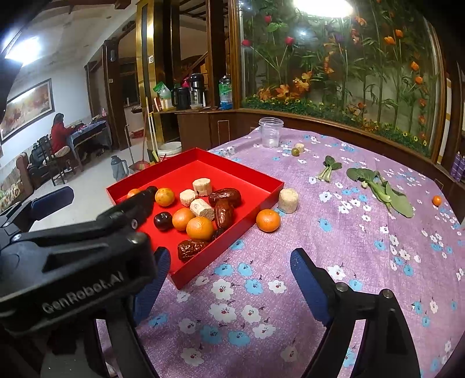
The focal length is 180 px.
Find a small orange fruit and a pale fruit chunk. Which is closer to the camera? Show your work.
Small orange fruit: pixel (268, 219), depth ≈ 24.0 cm
Pale fruit chunk: pixel (288, 201), depth ≈ 27.2 cm
Comparison: 24.0 < 27.2
Closer: small orange fruit
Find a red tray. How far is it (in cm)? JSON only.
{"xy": [259, 189], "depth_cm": 33.4}
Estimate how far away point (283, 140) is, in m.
0.594
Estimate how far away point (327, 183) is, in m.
0.356
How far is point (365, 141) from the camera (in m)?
0.976
